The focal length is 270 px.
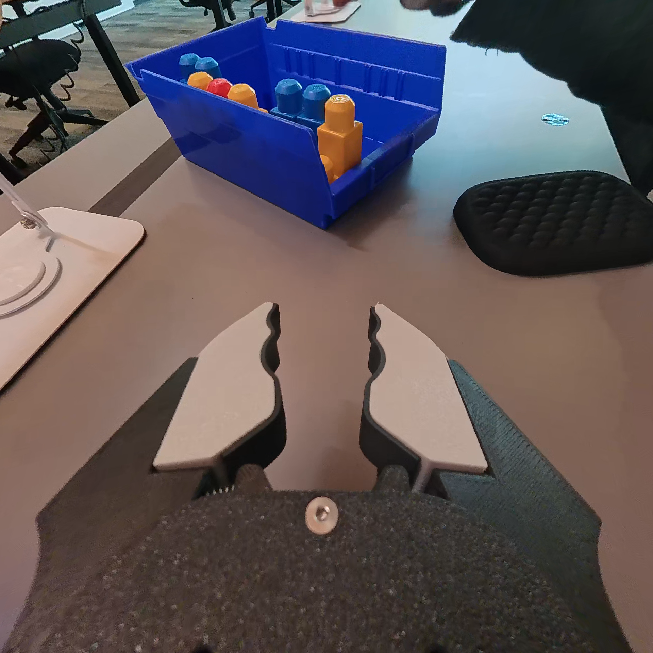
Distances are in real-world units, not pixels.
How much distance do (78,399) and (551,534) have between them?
28.4 centimetres

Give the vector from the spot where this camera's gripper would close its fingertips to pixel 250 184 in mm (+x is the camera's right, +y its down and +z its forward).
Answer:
(-90, -160, 183)

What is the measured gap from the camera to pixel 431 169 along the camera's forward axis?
347 millimetres

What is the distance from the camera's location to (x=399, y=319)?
0.370 feet

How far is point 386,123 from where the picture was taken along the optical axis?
361mm

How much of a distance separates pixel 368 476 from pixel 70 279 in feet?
1.083

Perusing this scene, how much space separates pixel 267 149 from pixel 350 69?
0.679 ft

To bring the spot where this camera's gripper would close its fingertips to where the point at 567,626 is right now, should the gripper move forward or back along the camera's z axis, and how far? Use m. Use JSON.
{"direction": "back", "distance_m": 0.105}

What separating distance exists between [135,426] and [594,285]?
33.7cm

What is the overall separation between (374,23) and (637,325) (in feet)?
3.154

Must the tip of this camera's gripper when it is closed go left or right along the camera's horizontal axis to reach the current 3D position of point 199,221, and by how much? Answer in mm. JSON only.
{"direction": "left", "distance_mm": 146}

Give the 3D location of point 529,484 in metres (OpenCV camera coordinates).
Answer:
(0.043, 0.034, 0.058)

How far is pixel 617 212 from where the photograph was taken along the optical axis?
259 mm

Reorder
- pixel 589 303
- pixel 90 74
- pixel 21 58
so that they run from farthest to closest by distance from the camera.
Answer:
pixel 90 74, pixel 21 58, pixel 589 303

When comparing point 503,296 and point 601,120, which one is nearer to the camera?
point 503,296

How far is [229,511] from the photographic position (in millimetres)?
49

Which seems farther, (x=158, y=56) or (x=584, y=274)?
(x=158, y=56)

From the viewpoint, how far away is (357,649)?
3.6cm

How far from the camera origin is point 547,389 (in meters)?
0.197

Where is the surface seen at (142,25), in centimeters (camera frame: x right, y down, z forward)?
(-235.4, -384.5, 350.1)

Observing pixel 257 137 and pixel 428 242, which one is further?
pixel 428 242

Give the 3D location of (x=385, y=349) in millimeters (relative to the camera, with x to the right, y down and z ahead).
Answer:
(21, 8, 97)

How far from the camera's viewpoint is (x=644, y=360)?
0.204 meters

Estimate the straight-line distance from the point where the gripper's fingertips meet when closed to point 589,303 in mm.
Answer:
241

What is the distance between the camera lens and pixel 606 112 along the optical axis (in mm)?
405

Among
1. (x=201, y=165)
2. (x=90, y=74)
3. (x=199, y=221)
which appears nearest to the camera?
(x=199, y=221)

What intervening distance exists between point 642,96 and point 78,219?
0.564 m
